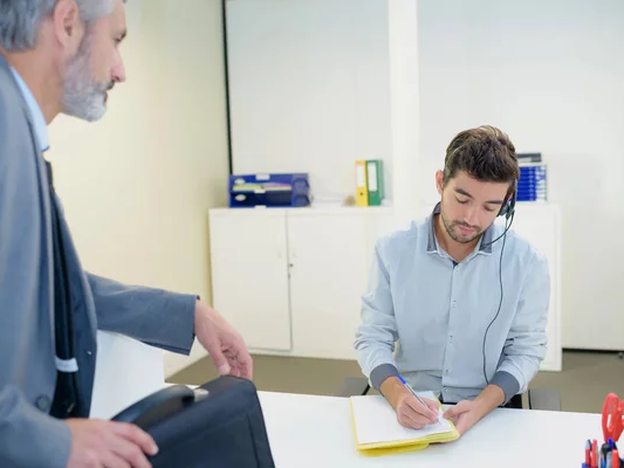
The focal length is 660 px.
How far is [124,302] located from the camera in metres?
1.31

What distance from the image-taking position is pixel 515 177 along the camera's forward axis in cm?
188

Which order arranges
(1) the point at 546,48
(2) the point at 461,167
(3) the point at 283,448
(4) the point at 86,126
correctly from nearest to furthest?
1. (3) the point at 283,448
2. (2) the point at 461,167
3. (4) the point at 86,126
4. (1) the point at 546,48

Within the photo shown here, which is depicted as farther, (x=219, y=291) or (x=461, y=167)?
(x=219, y=291)

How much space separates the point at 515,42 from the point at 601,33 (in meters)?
0.55

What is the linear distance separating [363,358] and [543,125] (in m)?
3.21

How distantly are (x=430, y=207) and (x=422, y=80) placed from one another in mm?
999

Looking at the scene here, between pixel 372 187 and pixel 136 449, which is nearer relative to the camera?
pixel 136 449

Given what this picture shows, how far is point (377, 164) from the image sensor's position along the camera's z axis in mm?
4730

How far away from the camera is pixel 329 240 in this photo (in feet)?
15.2

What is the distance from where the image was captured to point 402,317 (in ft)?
6.69

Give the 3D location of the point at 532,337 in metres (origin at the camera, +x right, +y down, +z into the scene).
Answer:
(0.65, 0.30, 1.95)

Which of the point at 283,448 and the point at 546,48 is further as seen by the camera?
the point at 546,48

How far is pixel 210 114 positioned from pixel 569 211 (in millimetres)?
2704

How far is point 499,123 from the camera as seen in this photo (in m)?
4.67

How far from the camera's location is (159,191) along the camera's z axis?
4.42 metres

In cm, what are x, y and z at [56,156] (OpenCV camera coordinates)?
(-135, -41, 349)

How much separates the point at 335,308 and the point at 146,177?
1573 millimetres

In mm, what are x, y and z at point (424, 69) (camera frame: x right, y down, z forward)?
(807, -1182, 4771)

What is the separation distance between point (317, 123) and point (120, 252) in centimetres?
187

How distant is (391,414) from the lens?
64.1 inches

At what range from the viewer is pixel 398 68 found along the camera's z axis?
151 inches

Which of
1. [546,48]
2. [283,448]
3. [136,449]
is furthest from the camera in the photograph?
[546,48]
